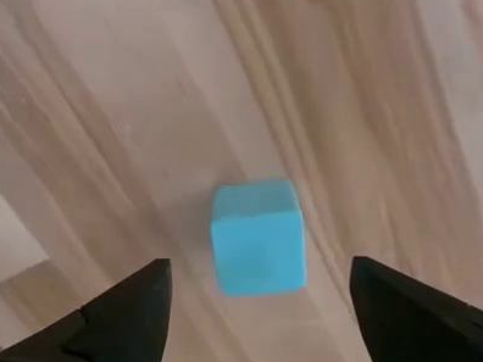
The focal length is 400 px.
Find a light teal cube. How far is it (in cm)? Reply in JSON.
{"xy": [256, 239], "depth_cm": 12.7}
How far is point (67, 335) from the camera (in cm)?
6.5
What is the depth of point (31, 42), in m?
0.14
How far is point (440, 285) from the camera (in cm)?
17.4
